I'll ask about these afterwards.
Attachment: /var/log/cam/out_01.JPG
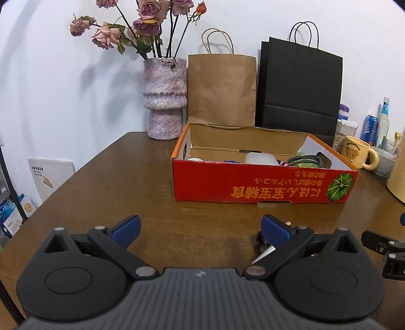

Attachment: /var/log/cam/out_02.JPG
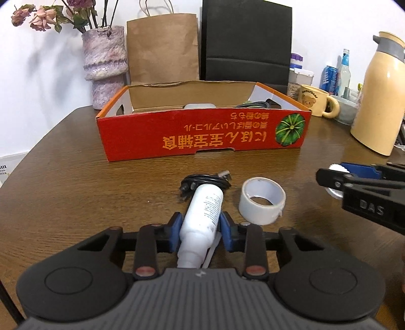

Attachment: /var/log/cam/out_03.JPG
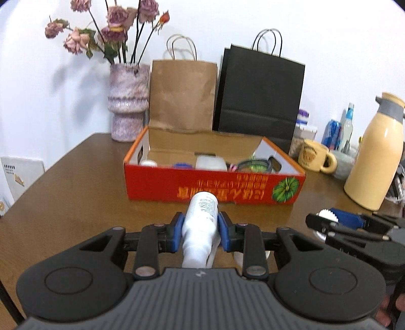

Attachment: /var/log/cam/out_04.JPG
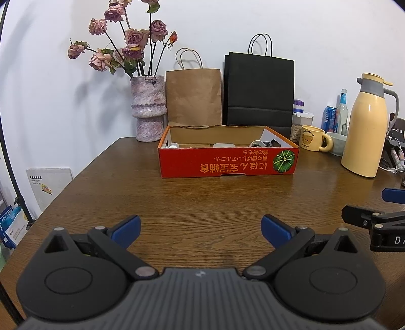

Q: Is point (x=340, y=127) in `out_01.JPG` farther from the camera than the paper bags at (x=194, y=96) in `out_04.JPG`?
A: No.
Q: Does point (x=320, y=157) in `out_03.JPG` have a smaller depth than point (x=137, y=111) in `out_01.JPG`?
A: Yes.
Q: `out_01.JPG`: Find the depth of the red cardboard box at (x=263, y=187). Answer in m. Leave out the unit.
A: 0.269
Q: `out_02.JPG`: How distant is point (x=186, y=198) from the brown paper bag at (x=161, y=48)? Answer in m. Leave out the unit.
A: 0.447
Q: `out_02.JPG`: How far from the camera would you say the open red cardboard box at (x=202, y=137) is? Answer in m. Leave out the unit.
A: 0.259
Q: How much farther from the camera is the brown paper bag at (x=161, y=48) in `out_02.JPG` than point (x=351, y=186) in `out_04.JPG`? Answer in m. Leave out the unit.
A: 0.067
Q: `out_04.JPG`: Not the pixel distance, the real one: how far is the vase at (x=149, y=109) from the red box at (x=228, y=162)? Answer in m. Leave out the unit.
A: 0.365
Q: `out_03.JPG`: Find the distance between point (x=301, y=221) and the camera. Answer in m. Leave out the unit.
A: 0.306
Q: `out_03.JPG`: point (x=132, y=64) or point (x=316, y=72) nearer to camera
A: point (x=132, y=64)
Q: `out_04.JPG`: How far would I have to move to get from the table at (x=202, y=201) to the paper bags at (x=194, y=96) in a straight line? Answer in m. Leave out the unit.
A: 0.451
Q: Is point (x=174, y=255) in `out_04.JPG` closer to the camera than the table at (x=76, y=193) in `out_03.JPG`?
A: Yes.
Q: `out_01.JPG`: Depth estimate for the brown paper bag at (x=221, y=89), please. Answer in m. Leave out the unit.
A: 0.515
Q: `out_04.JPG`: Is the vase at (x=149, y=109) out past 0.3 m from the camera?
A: Yes.
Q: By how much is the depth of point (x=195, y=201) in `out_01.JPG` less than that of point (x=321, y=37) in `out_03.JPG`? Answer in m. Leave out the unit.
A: 0.209
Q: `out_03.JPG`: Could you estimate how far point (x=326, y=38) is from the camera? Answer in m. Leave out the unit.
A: 0.499
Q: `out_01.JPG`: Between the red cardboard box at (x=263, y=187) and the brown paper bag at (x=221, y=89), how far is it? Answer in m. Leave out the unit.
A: 0.358
